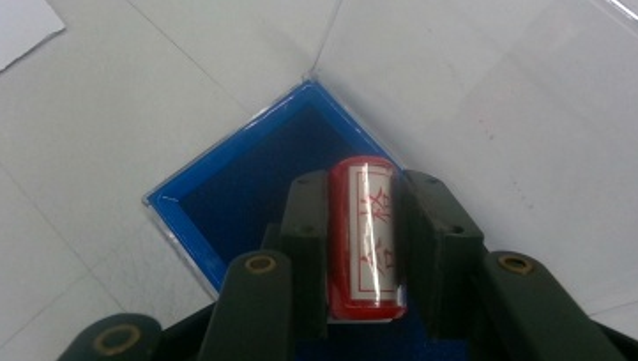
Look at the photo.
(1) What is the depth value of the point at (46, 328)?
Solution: Its depth is about 14.8 centimetres.
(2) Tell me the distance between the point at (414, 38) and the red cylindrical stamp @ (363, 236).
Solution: Looks like 14.0 centimetres.
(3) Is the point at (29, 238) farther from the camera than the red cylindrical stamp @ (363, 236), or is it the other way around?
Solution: The point at (29, 238) is farther.
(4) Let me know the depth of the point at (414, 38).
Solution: The point at (414, 38) sits about 19.1 centimetres away.
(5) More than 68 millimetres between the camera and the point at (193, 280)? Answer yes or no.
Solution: yes
